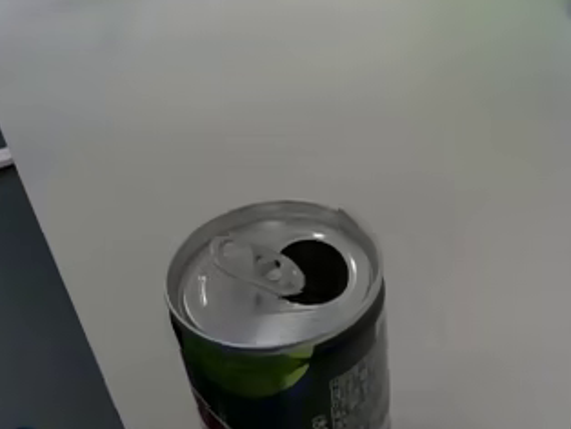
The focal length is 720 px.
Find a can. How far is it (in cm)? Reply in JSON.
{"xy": [282, 379], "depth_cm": 15.8}
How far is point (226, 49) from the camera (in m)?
0.509
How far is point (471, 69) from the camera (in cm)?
45.4
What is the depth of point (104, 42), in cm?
53.9
